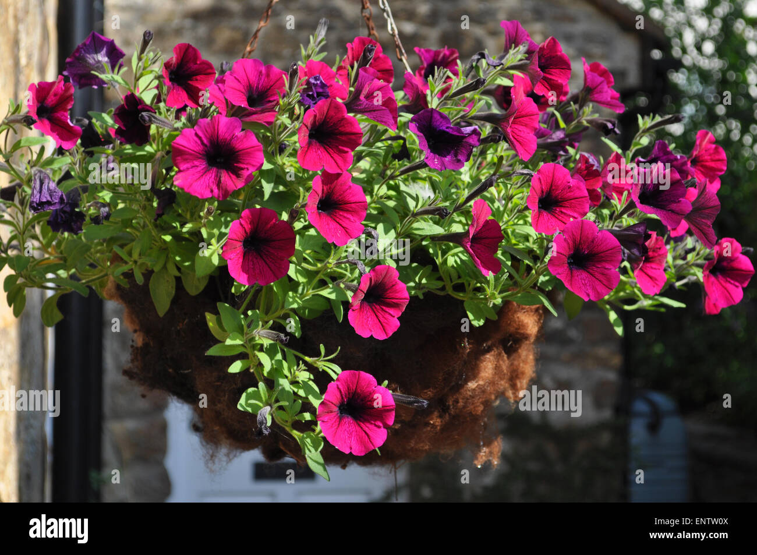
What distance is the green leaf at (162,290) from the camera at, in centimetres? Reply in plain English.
The range from the camera to the green leaf at (162,290) is 87.7 cm.
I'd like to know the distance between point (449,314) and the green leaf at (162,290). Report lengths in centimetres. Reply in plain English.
distance from point (449,314) to the green leaf at (162,290) is roughly 25.4 cm
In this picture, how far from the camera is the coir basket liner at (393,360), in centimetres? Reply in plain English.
Measured from the camera, the coir basket liner at (393,360) is 91.4 cm away.
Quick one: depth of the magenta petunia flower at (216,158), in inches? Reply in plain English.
The camera sees the magenta petunia flower at (216,158) at a depth of 31.3 in.
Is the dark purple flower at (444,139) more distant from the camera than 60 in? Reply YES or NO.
NO
